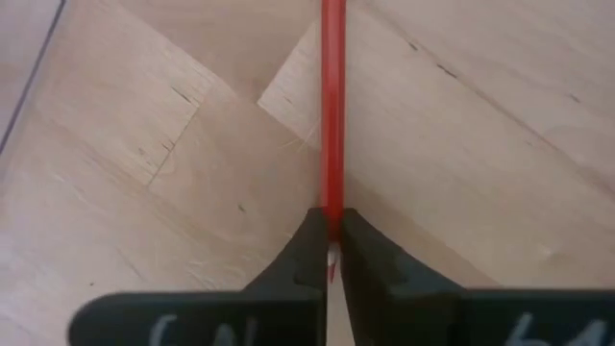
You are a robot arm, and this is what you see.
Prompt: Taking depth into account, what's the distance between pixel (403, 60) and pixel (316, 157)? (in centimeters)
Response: Estimated: 4.0 centimeters.

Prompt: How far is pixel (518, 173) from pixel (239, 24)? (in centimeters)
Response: ~9.9 centimeters

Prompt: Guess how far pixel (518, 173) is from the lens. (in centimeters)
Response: Pixel (518, 173) sits about 9.8 centimeters away.

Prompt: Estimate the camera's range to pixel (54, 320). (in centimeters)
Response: About 11.2 centimeters from the camera.

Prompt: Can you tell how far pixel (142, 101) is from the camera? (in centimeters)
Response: 9.9 centimeters, roughly.

